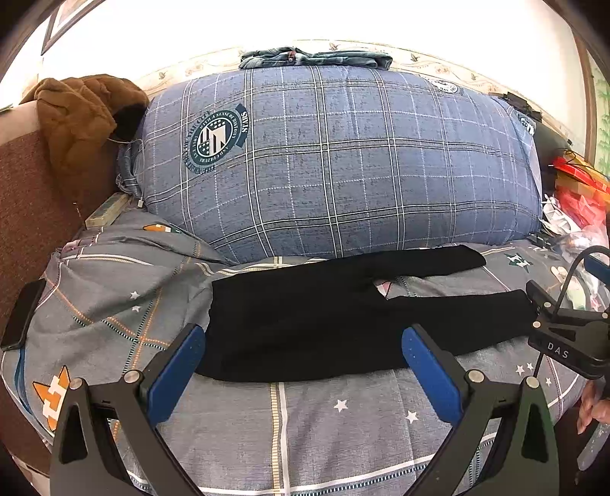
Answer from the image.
Input: For this image, determine the depth of the spot at (474, 123).
Output: 0.436 meters
Input: For this image, determine the depth of the bed at pixel (305, 427).
Output: 0.213 meters
Input: Could you estimate how far the big blue plaid pillow at pixel (336, 160) is from the camera?
Output: 0.459 meters
Input: The spot at (247, 163) — depth?
Output: 0.451 meters
Input: Tell me how far into the scene the spot at (245, 447) sits, measured from the camera.
Output: 0.191 meters
Input: What's the range from the camera to the spot at (342, 233)?
Output: 0.503 meters
Input: which of the spot at (269, 63) and the spot at (210, 419) does the camera see from farther away
Output: the spot at (269, 63)
Input: Depth to the spot at (402, 428), please.
Output: 0.197 meters
